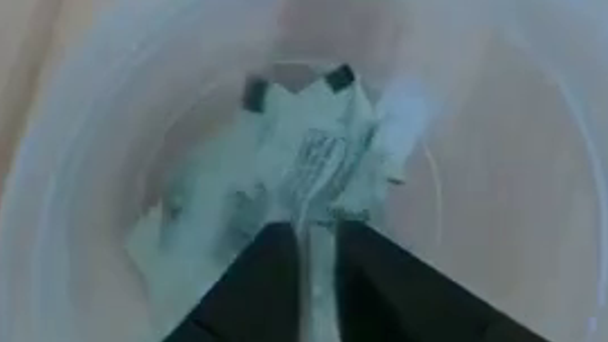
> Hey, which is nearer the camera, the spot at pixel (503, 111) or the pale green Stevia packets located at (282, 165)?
pale green Stevia packets located at (282, 165)
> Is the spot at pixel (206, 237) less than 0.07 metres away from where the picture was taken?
no
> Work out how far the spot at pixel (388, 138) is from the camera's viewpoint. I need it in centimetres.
15.4
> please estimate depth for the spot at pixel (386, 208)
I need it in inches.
6.2
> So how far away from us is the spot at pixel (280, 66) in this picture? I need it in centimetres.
15.0
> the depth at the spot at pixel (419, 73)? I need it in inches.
6.3
